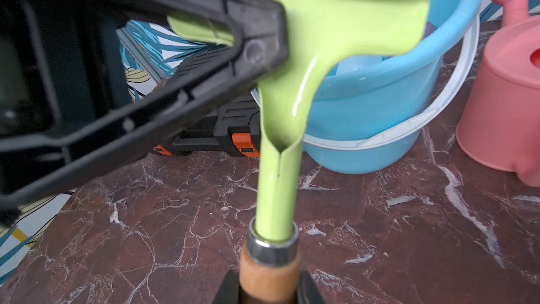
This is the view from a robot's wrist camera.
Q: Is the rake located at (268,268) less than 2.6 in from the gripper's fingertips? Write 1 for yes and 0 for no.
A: 1
